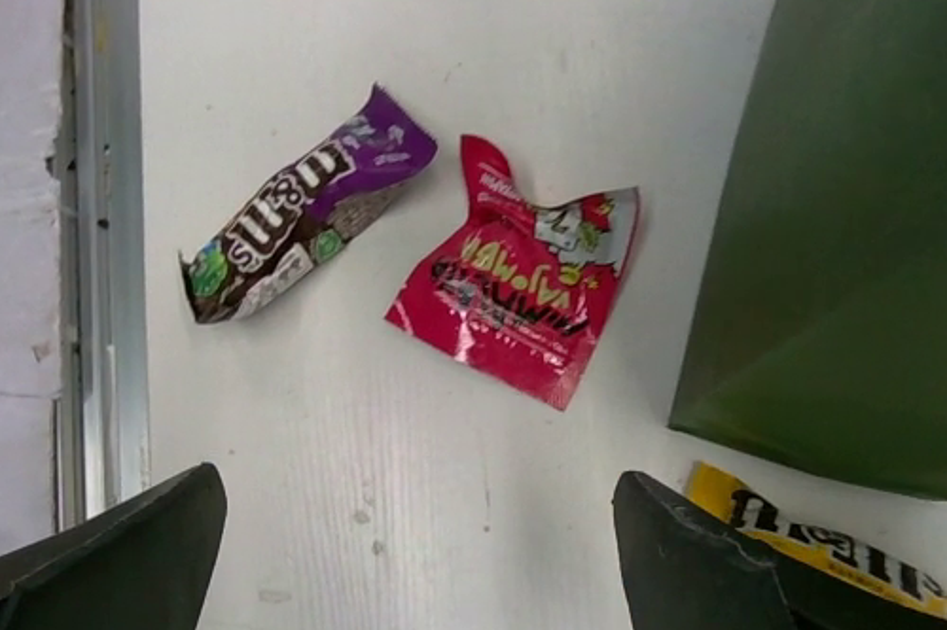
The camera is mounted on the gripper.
estimated width of the purple candy packet at x=319, y=205 = 4.3 centimetres
the purple candy packet at x=319, y=205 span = 12.6 centimetres
depth to the purple candy packet at x=319, y=205 = 32.2 centimetres
depth reading for the yellow candy pack at x=845, y=557 = 26.2 centimetres
the pink packet at x=516, y=292 depth estimate = 32.2 centimetres
